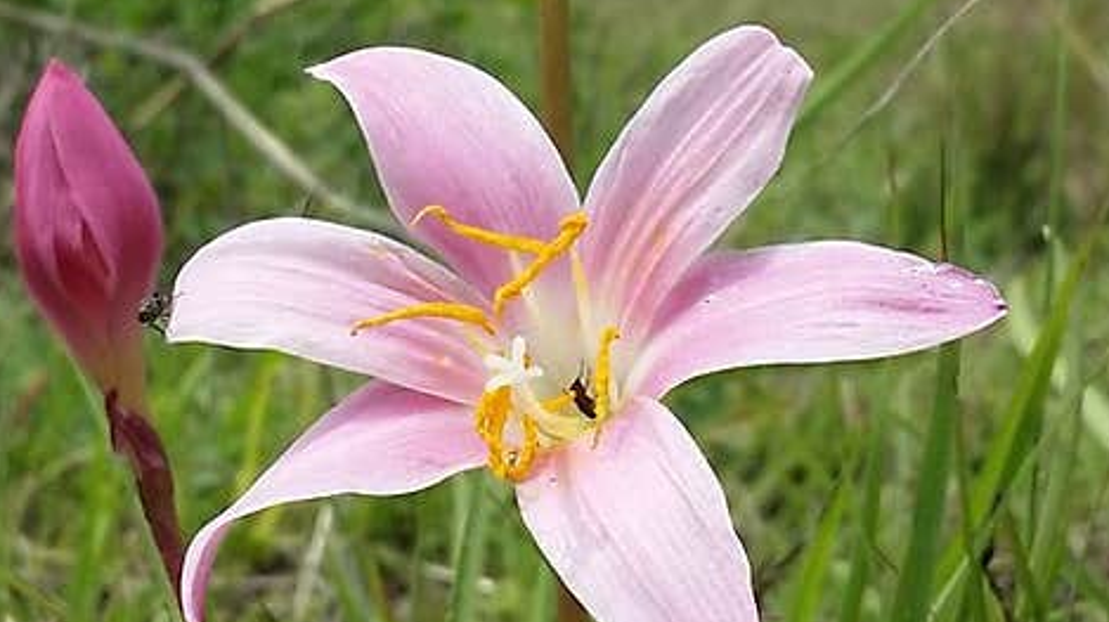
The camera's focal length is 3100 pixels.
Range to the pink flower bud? 30.8 cm
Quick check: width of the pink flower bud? 1.4 cm
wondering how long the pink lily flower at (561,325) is 7.3 cm
